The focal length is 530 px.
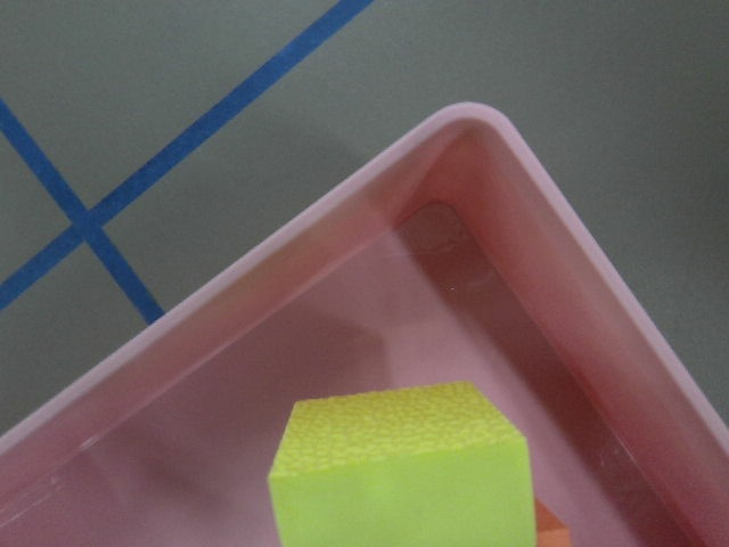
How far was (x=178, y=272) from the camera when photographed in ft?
0.818

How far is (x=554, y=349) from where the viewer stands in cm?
23.4

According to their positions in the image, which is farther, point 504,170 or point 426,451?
point 504,170

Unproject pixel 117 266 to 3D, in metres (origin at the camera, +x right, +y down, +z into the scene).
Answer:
(-0.118, -0.003, 0.251)

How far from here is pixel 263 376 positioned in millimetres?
244

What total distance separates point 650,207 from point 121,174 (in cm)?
24.5

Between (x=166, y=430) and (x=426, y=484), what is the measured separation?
0.587 ft

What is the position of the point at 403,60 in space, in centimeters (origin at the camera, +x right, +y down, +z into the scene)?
(1.8, -9.6, 24.0)

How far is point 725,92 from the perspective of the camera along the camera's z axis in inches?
9.08

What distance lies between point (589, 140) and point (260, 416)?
0.196 metres

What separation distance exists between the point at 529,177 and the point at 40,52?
0.243m

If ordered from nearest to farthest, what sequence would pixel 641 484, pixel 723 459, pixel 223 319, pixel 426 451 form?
pixel 426 451
pixel 723 459
pixel 223 319
pixel 641 484

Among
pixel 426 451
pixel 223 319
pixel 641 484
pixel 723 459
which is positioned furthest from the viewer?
pixel 641 484

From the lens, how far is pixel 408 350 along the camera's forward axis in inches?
9.44

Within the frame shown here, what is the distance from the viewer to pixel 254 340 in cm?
24.5

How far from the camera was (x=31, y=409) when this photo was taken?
25.6cm

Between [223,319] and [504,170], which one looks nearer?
[504,170]

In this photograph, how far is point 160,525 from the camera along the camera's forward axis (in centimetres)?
24.9

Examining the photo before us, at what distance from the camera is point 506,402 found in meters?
0.237

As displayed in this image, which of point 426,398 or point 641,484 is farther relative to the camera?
point 641,484

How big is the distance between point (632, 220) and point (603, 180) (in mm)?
22

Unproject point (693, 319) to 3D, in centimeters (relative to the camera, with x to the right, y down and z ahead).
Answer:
(14.6, 2.1, 23.4)

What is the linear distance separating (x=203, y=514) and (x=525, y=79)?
0.251 meters
